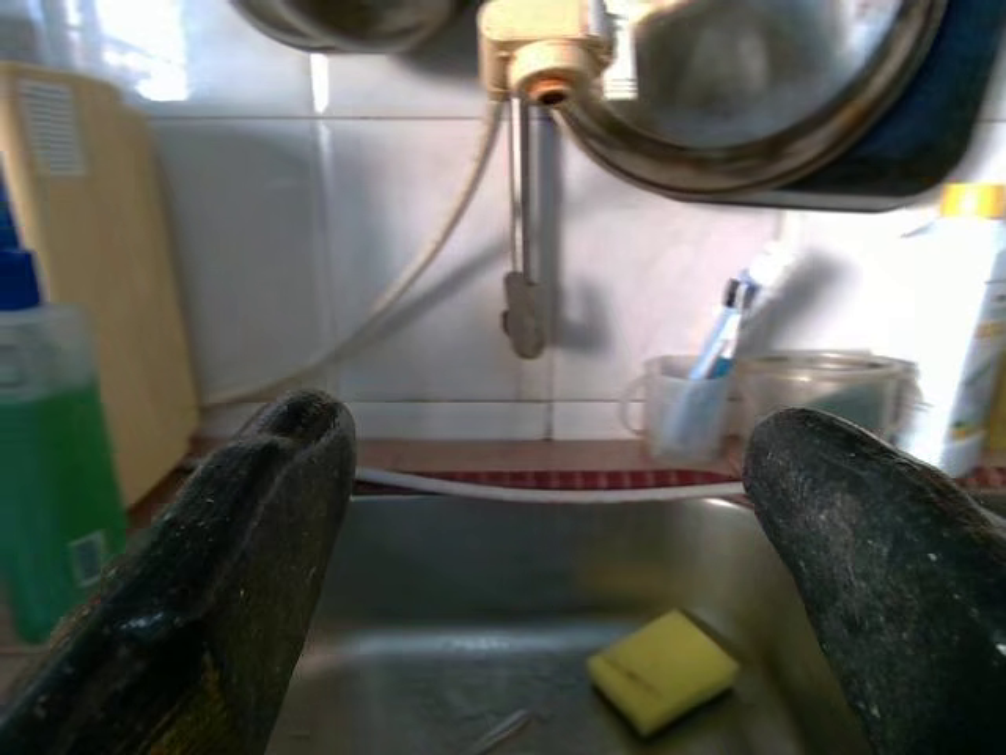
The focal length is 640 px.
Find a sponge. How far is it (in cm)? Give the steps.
Location: (664, 670)
Endpoints: (609, 704), (717, 639)
Apparent size = sqrt((717 - 609)**2 + (704 - 639)**2) = 126 px
True size ~ 10.2 cm
Distance = focal length * true size / apparent size = 640 * 10.2 / 126 = 51.8 cm
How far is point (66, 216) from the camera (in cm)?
36.4
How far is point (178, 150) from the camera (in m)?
0.499
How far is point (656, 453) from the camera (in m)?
0.531
